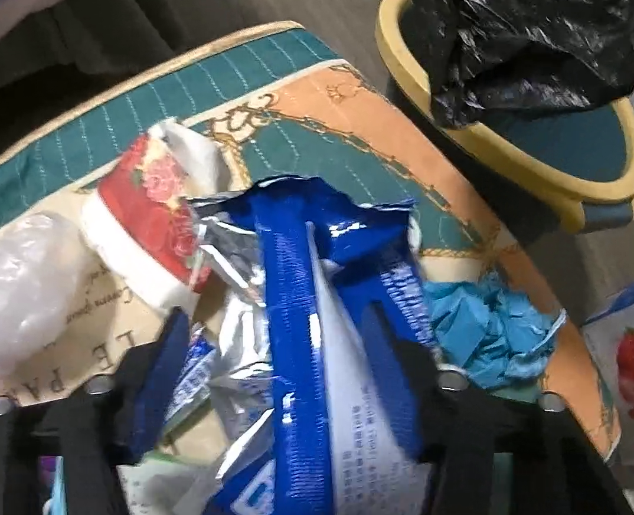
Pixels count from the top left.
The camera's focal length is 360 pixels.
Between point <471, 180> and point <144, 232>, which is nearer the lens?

point <144, 232>

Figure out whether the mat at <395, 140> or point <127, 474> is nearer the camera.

point <127, 474>

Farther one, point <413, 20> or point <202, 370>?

point <413, 20>

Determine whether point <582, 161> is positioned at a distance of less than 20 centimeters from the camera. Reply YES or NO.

NO

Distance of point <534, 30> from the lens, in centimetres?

6.6

